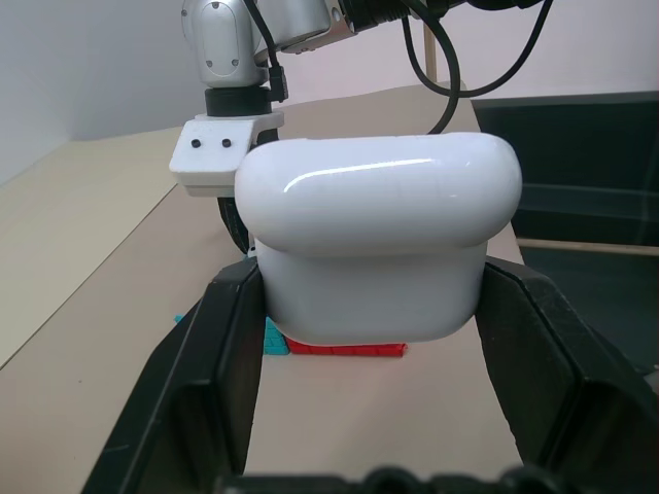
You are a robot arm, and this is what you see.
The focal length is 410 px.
What's the straight distance from pixel (140, 400) over to the case located at (375, 241)?
4.6cm
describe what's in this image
A black two-finger gripper holds a glossy white rounded case-like object above a beige tabletop, with red and teal items behind it and a white robot arm with black cables in the background.
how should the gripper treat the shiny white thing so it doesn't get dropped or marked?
Keep a steady, moderate grip on both sides, since the smooth glossy surface could slip or scratch, and lower it gently before releasing.
Checking: how far is pixel (140, 400) from my camera right now?
6.0cm
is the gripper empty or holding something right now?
It's holding a glossy white rounded object between its two black fingers.
